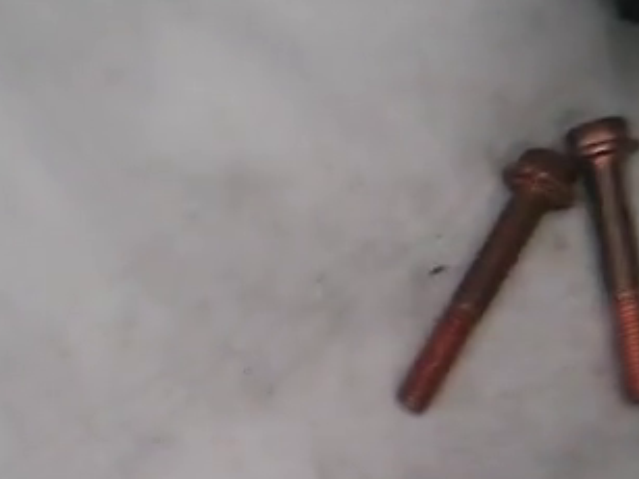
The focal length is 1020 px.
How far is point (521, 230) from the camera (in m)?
0.268
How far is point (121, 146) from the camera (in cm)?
27.5
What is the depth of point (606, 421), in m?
0.272
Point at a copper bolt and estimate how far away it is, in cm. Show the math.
Location: (538, 180)
Opposite edges: (405, 377), (560, 155)
Apparent size = √((560 - 405)² + (377 - 155)²) = 271 px
Real size ≈ 7.0 cm
Depth = focal length × real size / apparent size = 1020 × 7.0 / 271 = 26.3 cm
